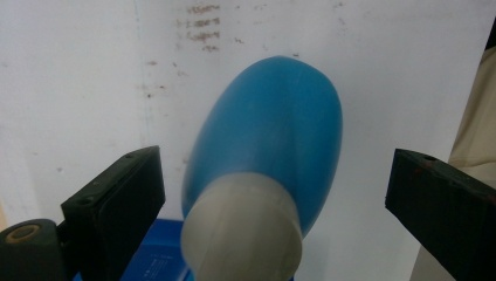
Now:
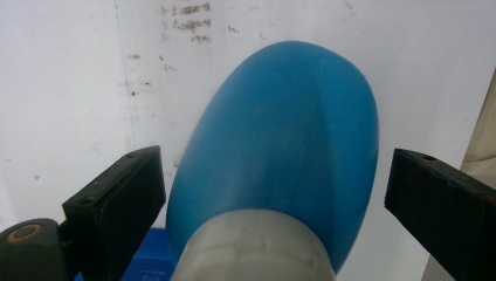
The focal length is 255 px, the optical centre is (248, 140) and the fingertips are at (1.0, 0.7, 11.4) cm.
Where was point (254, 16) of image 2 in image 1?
[258, 30]
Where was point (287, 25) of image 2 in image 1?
[287, 37]
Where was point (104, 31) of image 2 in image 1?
[126, 40]
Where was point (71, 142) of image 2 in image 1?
[92, 138]
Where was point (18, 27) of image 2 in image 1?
[51, 36]
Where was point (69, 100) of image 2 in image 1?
[92, 100]
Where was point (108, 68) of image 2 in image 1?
[127, 73]
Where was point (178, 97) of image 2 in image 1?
[189, 100]
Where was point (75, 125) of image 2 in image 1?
[96, 123]
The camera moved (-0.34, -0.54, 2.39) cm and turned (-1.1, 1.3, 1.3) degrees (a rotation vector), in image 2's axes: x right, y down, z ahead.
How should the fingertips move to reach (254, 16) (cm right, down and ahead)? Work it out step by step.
Same point in image 1: (258, 30)
Lens distortion: small
Without the rotation = (258, 30) rotated by (1.1, -1.3, -1.3) degrees = (250, 24)
Shift in y = 24 - 16 = 8 px, too small to triangulate
Depth ~ 19.4 cm
Right of the camera = (x - centre x) * depth / focal length = (254 - 248) * 19.4 / 255 = 0.5 cm
Down from the camera = (y - centre y) * depth / focal length = (16 - 140) * 19.4 / 255 = -9.4 cm
From the fingertips = (right, down, depth) - fingertips = (0.5, -9.4, 19.4) - (1.0, 0.7, 11.4) = (-0.5, -10.1, 8.0) cm
Would closing now pinch that exact spot? no
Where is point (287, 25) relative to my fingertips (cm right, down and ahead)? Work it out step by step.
Same point in image 1: (287, 37)
Lens distortion: small
Without the rotation = (287, 37) rotated by (1.1, -1.3, -1.3) degrees = (279, 31)
Shift in x = 279 - 287 = -8 px, too small to triangulate
Depth ~ 19.4 cm
Right of the camera ~ 3.0 cm
Down from the camera ~ -8.9 cm
From the fingertips = (right, down, depth) - fingertips = (3.0, -8.9, 19.4) - (1.0, 0.7, 11.4) = (2.0, -9.6, 8.0) cm
Would closing now pinch that exact spot? no
